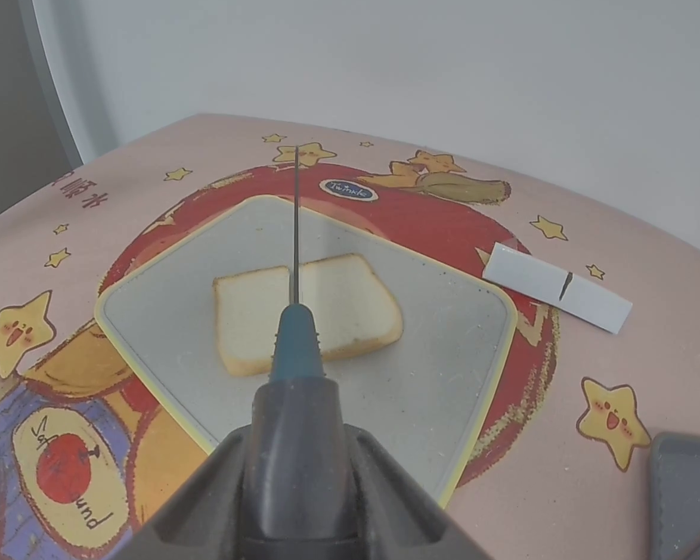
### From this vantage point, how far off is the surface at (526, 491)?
Approximately 5.1 inches.

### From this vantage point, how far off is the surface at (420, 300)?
Approximately 8.4 inches.

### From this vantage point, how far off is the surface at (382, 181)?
Approximately 13.6 inches.

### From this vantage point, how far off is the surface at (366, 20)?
Approximately 13.6 inches.

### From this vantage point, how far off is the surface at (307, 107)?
Approximately 18.4 inches.

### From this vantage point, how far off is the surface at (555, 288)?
Approximately 8.3 inches.

